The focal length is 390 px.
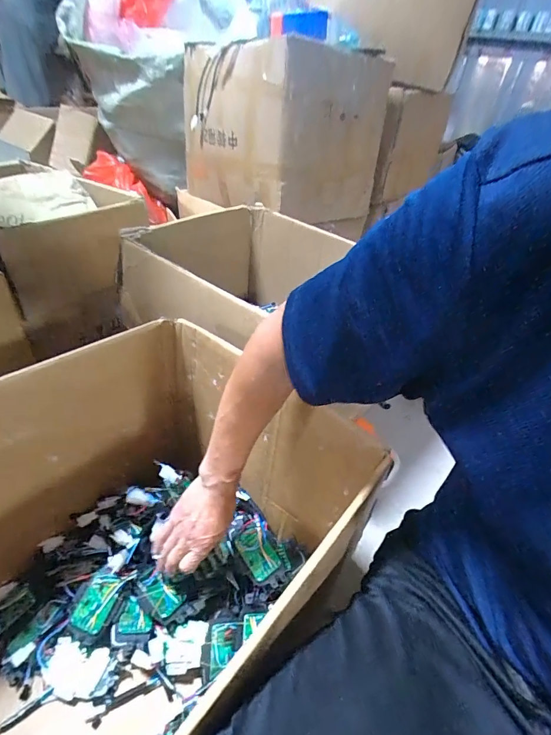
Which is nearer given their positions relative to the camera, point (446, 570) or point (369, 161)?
point (446, 570)

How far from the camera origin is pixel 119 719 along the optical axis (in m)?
0.557

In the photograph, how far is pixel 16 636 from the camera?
600mm

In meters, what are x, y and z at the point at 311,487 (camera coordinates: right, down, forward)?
(0.055, 0.185, 0.597)

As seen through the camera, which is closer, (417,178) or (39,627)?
(39,627)

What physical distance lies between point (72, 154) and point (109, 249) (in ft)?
4.925

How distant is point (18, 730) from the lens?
53.8 cm

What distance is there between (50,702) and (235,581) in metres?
0.298

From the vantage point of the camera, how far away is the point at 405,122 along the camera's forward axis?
1338 mm

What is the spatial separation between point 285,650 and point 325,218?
1.251 metres

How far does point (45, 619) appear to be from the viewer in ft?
2.035

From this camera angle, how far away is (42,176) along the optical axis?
1.208 m

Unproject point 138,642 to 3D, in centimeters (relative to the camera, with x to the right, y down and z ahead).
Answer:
(-21.3, 42.7, 60.4)

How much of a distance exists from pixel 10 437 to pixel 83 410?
0.338 feet

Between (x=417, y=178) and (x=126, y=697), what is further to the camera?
(x=417, y=178)

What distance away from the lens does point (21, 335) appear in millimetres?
853

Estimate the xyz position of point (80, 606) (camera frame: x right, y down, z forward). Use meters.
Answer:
(-0.306, 0.375, 0.610)

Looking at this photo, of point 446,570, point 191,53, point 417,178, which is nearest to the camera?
point 446,570

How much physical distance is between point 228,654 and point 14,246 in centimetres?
94.0

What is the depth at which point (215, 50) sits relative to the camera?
3.738ft

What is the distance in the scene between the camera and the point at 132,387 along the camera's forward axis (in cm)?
66.1

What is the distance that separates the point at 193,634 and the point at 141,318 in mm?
705

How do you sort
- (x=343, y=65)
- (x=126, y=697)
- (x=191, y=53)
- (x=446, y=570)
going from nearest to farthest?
(x=446, y=570) → (x=126, y=697) → (x=343, y=65) → (x=191, y=53)
